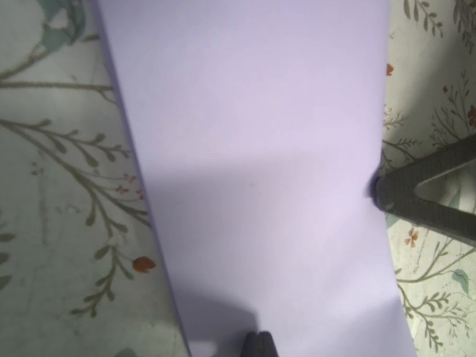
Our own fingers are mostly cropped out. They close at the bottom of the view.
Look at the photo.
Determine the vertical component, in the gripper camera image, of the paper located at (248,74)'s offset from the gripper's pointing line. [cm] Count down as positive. -8.8
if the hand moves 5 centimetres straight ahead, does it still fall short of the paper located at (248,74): Nope
